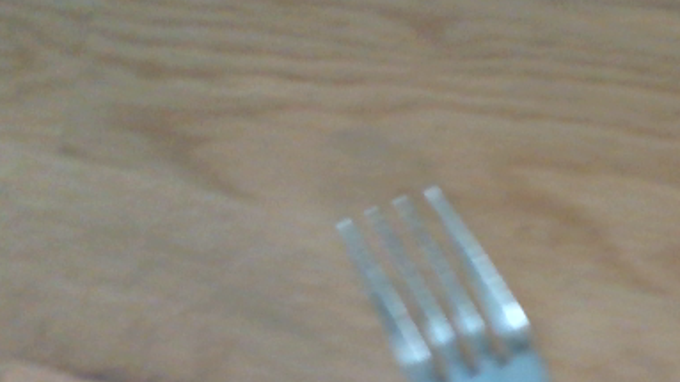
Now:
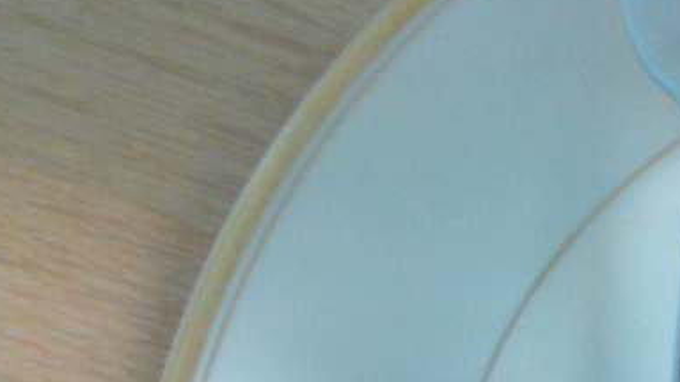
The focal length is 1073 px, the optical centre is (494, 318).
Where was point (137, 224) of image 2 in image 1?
out of view
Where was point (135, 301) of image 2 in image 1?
out of view
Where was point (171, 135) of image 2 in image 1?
out of view
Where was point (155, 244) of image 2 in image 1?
out of view
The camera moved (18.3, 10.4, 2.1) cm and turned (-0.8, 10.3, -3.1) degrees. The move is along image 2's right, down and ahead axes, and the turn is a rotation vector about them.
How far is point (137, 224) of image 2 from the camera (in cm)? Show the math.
Same point in image 1: out of view, so can't triangulate
Estimated depth ≈ 18.8 cm
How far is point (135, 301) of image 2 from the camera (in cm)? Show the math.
Same point in image 1: out of view, so can't triangulate
Estimated depth ≈ 18.7 cm
